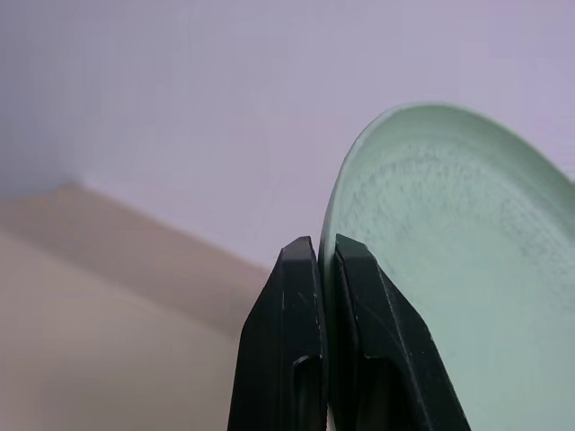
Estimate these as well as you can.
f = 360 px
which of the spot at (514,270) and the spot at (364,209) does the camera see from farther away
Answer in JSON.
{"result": "spot at (514,270)"}

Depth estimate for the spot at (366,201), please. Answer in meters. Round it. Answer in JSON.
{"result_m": 0.13}

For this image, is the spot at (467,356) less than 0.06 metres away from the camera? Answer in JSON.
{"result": false}

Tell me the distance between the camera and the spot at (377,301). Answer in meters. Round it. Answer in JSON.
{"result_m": 0.07}

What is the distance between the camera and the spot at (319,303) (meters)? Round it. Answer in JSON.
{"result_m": 0.07}

